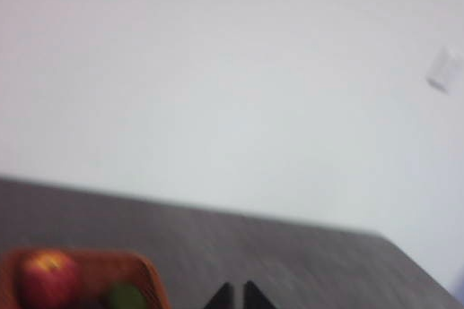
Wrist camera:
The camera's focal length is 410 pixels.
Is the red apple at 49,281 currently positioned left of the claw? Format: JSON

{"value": true}

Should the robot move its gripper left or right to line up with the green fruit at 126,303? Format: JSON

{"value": "left"}

